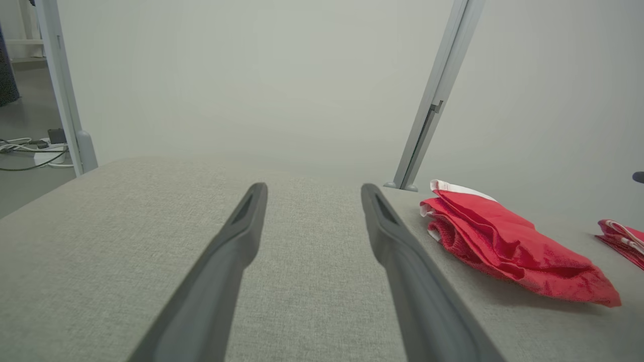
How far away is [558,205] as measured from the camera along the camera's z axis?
2.528 feet

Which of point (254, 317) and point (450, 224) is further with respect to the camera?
point (450, 224)

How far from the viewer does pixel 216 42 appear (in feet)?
2.034

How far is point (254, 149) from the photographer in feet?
2.432

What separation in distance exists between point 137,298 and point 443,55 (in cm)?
73.0

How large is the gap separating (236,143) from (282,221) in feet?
1.633

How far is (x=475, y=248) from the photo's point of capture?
0.841ft

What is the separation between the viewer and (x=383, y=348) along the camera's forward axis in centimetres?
19.1

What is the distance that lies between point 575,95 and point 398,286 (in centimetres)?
89.4

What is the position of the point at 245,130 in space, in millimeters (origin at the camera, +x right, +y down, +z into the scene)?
(-221, -121, 717)

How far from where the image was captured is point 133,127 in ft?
2.402

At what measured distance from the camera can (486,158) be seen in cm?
72.1

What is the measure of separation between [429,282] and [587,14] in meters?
0.877

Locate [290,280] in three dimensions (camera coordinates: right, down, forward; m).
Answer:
(-0.030, 0.103, 0.232)

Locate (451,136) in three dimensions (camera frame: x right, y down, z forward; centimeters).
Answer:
(36.9, -10.1, 69.8)

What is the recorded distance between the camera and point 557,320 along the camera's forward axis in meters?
0.233

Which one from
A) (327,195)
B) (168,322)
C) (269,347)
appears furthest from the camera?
(327,195)

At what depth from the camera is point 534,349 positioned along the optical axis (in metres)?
0.204

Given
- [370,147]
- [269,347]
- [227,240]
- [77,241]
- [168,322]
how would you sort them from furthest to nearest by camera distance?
[370,147], [77,241], [269,347], [227,240], [168,322]

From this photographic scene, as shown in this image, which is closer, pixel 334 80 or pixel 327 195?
pixel 327 195

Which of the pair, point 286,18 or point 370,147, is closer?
point 286,18

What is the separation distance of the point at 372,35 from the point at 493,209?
0.481 metres

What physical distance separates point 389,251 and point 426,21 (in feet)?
2.207
